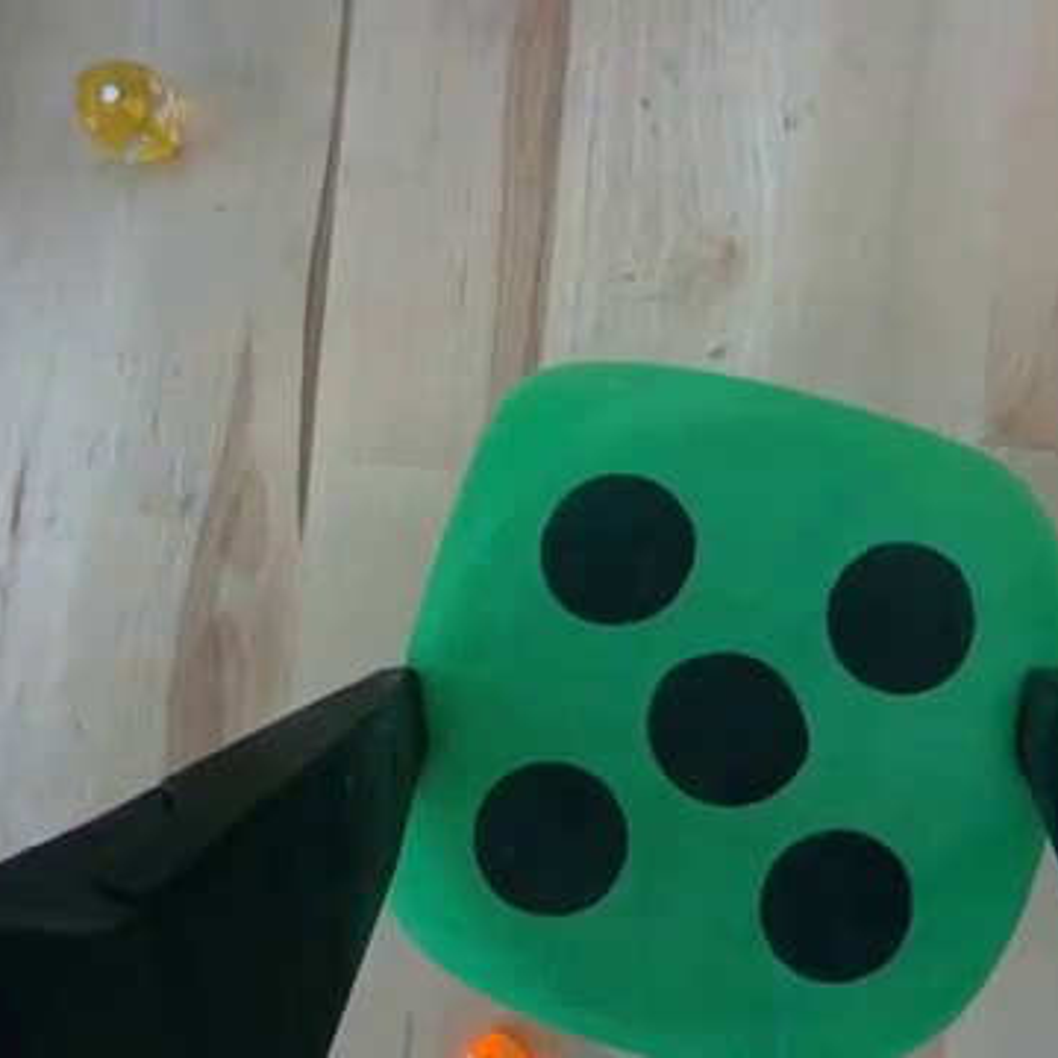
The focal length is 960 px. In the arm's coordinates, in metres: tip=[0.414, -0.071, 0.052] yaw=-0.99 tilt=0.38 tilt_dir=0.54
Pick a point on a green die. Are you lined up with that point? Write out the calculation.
Green die: at (745, 603)
Spot straight below the gripper: (728, 703)
Error right in the image ≈ 0.002 m
Error up in the image ≈ 0.012 m
Image right, in the arm's axes = (cos(yaw), sin(yaw)) = (cos(-0.99), sin(-0.99)) = (0.549, -0.836)
Image up, in the arm's axes = (-sin(yaw), cos(yaw)) = (0.836, 0.549)
Move = error right × image right + error up × image up = 0.002 × (0.549, -0.836) + 0.012 × (0.836, 0.549) = (0.011, 0.005) m
New position = tip + move = (0.414, -0.071) + (0.011, 0.005) = (0.425, -0.066) m
Distance to move = √(0.011² + 0.005²) = 0.012 m
Lined up (within 0.02 m)? 0.012 < 0.02, so yes
